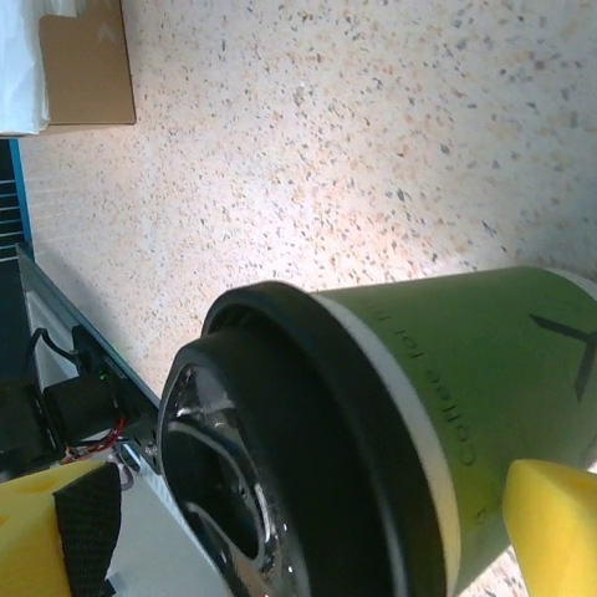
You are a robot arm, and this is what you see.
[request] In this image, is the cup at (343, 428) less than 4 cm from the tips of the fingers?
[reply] yep
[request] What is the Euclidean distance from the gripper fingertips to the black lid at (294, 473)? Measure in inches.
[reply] 0.7
